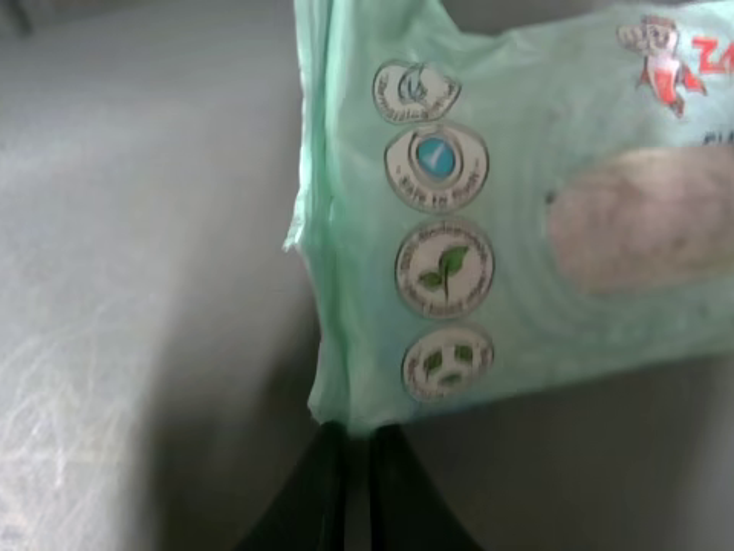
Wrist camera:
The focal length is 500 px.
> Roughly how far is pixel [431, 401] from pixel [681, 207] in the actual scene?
5.1 centimetres
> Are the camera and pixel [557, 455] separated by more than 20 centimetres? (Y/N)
N
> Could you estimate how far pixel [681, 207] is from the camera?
8.1 centimetres
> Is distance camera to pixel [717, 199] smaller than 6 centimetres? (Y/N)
N
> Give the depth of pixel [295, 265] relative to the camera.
9.4 centimetres
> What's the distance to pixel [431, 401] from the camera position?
8.2 centimetres
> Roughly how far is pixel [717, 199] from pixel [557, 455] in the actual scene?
6.3 centimetres
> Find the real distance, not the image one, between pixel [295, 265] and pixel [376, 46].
4.0 centimetres
